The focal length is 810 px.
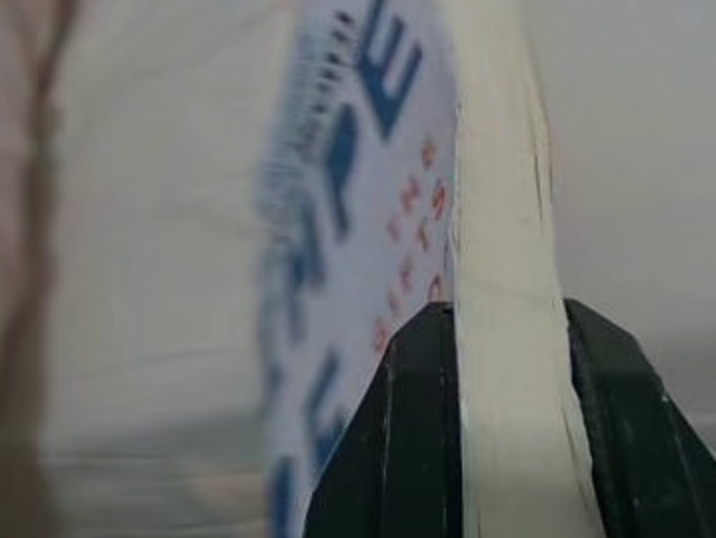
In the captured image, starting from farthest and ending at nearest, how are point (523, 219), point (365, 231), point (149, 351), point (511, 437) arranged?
point (149, 351) > point (365, 231) > point (523, 219) > point (511, 437)

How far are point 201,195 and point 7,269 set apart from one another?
0.074 m

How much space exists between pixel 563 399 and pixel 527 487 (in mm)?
10

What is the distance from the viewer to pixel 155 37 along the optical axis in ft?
1.251

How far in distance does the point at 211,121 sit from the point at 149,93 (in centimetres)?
4.4

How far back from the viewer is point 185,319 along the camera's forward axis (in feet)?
0.957

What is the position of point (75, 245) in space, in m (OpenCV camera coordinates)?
(-0.111, -0.010, 0.330)

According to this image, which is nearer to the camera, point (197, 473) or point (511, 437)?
point (511, 437)

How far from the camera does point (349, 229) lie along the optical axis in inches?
7.10

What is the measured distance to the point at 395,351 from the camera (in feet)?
0.282

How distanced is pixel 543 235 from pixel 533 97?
3.1cm

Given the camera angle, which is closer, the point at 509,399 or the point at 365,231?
the point at 509,399

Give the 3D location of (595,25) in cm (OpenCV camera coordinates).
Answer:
(8.4, -8.7, 27.8)

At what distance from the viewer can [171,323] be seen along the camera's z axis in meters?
0.294

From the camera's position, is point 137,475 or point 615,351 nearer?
point 615,351

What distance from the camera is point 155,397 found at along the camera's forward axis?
289 mm

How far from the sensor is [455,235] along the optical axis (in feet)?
0.314

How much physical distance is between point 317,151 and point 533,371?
0.434 feet

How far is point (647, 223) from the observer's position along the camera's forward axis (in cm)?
23.0

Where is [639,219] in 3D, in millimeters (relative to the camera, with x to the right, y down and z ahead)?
(83, -15, 231)

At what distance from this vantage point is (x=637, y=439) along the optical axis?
72 mm

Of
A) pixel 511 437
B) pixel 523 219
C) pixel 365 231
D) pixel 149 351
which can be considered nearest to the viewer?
pixel 511 437
